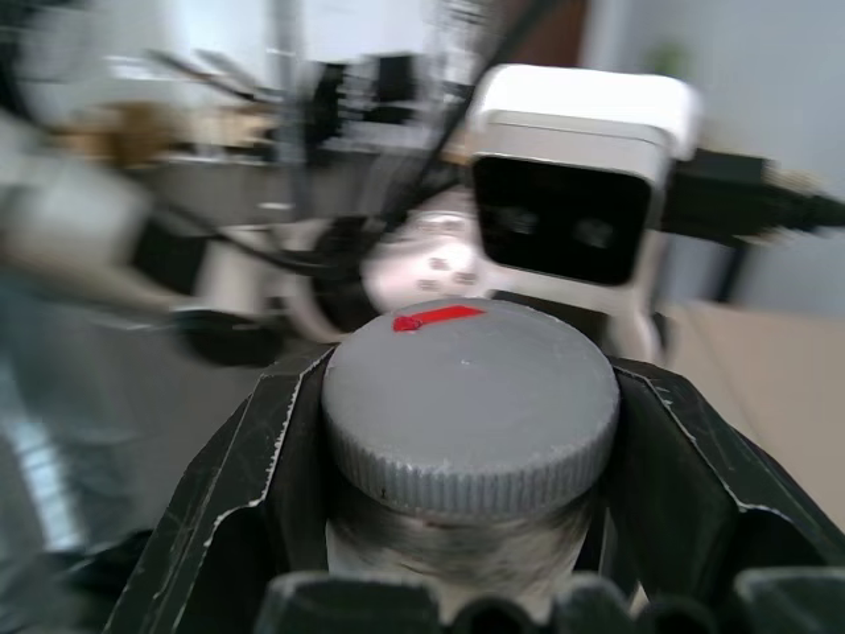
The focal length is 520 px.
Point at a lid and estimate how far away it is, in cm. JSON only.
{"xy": [470, 408], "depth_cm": 7.7}
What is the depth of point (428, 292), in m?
0.236
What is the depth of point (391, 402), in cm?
7.9
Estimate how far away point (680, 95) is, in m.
0.113
